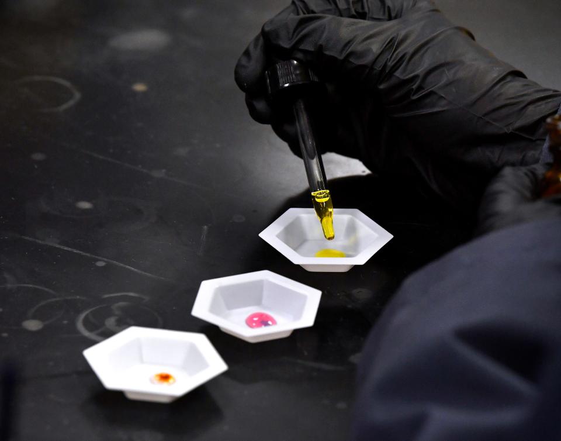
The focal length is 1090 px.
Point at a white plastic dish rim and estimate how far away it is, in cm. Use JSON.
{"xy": [154, 332], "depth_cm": 42.5}
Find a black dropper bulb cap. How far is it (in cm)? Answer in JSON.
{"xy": [288, 76], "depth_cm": 50.0}
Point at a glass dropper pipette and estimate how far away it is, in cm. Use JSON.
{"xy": [300, 96], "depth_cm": 50.8}
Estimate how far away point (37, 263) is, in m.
0.471
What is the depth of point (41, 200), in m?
0.512
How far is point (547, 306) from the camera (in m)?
0.342
